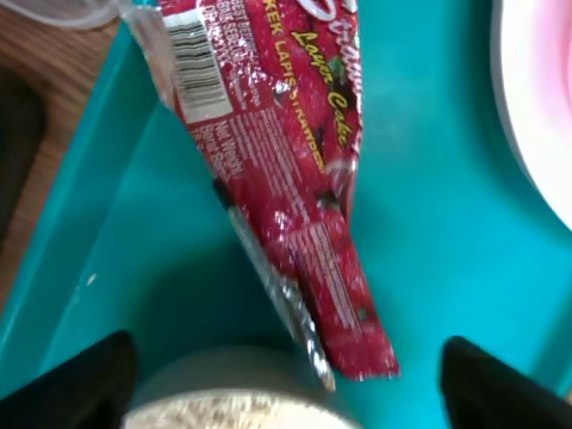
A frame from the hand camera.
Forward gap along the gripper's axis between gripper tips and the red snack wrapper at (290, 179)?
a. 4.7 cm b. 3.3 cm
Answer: b.
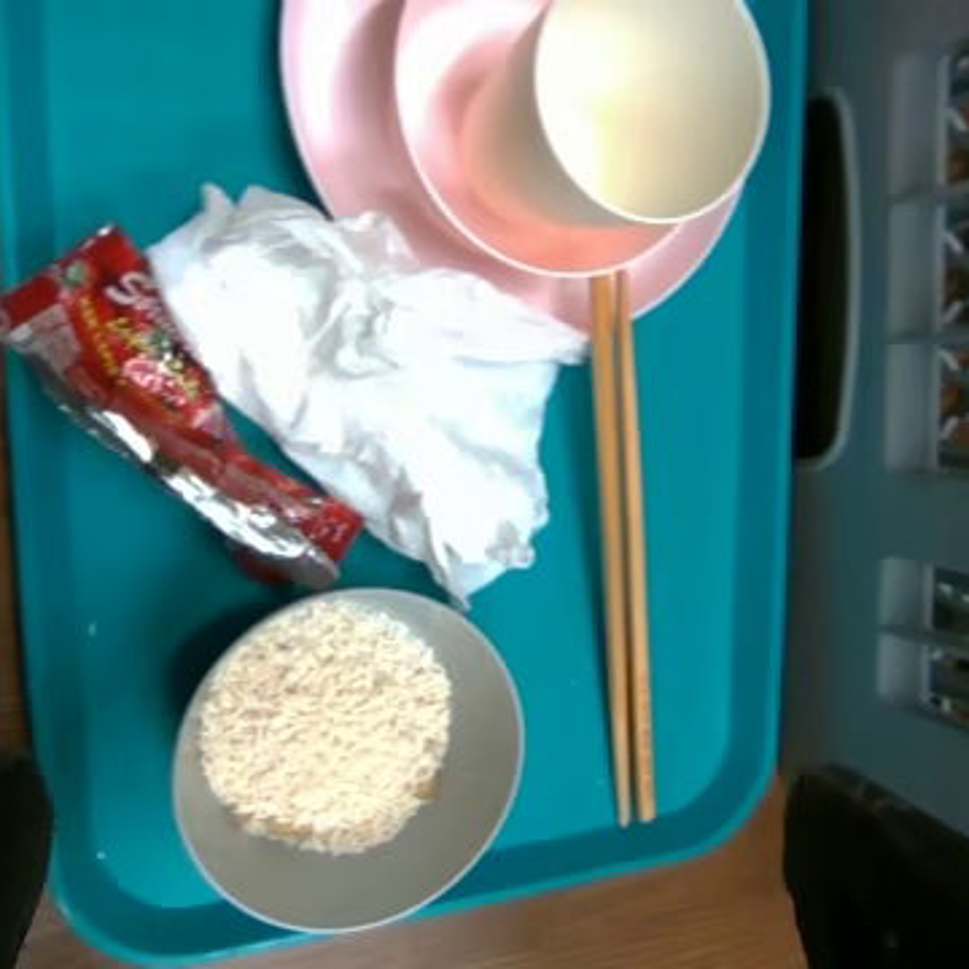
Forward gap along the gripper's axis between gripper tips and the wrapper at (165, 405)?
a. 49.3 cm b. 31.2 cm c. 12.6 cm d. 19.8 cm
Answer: d.
